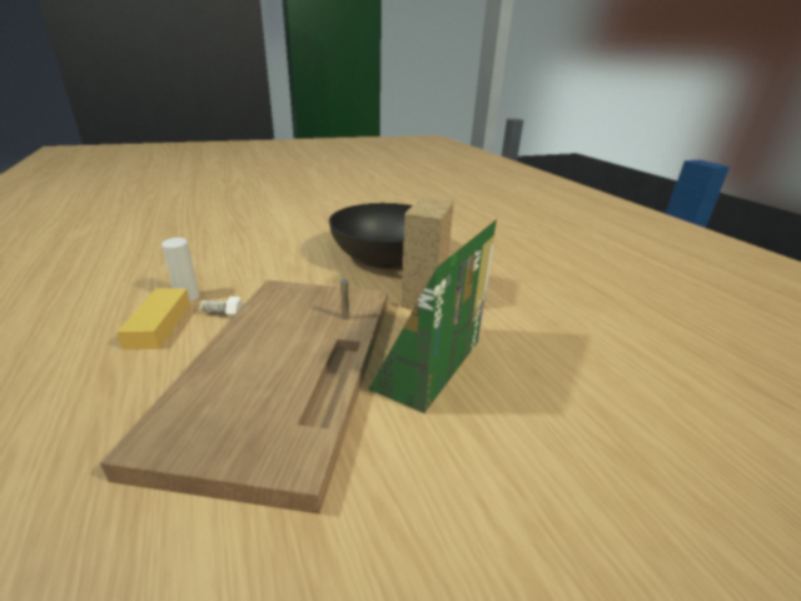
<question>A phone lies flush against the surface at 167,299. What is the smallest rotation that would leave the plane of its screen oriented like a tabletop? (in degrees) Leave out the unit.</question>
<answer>1</answer>
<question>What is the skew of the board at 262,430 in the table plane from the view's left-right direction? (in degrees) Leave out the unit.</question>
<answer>82</answer>
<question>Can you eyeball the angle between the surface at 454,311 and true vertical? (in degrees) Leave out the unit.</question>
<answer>0</answer>
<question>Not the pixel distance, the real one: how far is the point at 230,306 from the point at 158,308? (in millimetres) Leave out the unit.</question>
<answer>54</answer>
